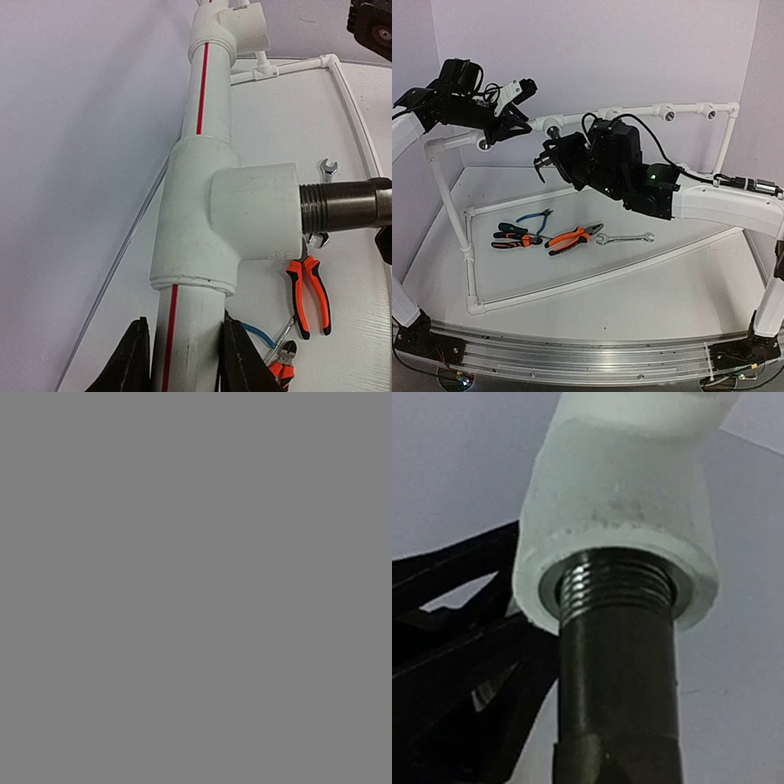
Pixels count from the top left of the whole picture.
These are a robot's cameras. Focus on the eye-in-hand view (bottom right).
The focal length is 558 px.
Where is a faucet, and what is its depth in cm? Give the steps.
Pixel: (618, 728)
Edge pixels: (554, 751), (679, 751)
Span in pixels = 679 - 554 = 125 px
Real span ≈ 1.8 cm
Depth = focal length * real span / span in pixels = 558 * 1.8 / 125 = 8.0 cm
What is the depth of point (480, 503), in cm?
60.7
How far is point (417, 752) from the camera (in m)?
0.150
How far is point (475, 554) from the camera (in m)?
0.160
